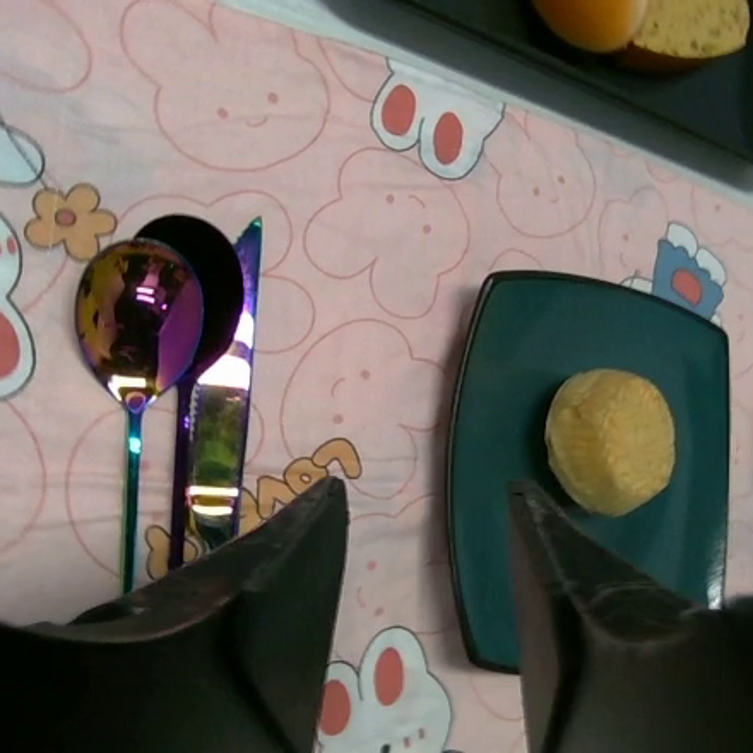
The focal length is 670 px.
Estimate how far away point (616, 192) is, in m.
0.364
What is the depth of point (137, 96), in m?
0.236
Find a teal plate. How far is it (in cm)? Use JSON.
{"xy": [543, 329], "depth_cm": 30.7}
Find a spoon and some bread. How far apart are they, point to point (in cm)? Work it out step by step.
Spoon: pixel (141, 300), depth ≈ 20.6 cm
Bread: pixel (608, 420), depth ≈ 28.8 cm
Offset across the image ≈ 16.7 cm
Depth offset = 28.8 - 20.6 = 8.2 cm
Straight-line distance = sqrt(offset across the image^2 + depth offset^2) = sqrt(16.7^2 + 8.2^2) = 18.6 cm
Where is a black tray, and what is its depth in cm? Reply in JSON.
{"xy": [745, 101], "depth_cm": 43.2}
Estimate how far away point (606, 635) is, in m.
0.063
